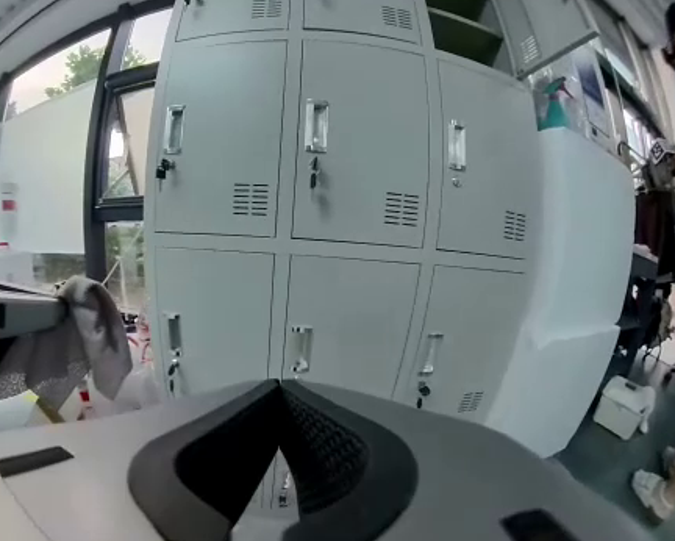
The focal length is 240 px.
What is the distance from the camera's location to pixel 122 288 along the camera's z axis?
40.75 inches

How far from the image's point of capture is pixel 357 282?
472 millimetres

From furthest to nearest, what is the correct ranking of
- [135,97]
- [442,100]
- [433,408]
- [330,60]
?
[135,97] > [433,408] > [442,100] > [330,60]

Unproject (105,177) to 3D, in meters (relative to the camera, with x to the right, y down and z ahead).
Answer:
(-1.302, -0.542, 0.889)

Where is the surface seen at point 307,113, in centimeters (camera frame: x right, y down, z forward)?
(-4.7, -29.7, 39.2)

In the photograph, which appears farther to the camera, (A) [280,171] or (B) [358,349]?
(B) [358,349]

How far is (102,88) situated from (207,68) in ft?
4.155

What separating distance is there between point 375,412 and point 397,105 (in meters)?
0.515

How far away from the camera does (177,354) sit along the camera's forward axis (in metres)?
0.444

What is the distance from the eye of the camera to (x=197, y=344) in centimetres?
44.7

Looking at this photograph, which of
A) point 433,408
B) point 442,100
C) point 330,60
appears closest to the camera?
point 330,60

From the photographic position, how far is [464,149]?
1.492 feet

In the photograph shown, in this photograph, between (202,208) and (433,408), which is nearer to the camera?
(202,208)

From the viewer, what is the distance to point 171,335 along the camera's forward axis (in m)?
0.434

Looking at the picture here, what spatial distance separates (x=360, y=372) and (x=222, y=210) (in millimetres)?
452

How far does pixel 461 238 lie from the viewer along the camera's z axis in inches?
19.32

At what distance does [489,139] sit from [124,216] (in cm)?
155.8

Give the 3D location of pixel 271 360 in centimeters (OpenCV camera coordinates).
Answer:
(-13.8, 19.6, 47.8)

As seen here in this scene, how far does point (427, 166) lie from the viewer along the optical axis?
450 mm

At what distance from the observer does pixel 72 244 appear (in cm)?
87.4

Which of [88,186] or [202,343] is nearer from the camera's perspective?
[202,343]

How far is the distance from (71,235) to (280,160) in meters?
1.552

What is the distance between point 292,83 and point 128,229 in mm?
1242
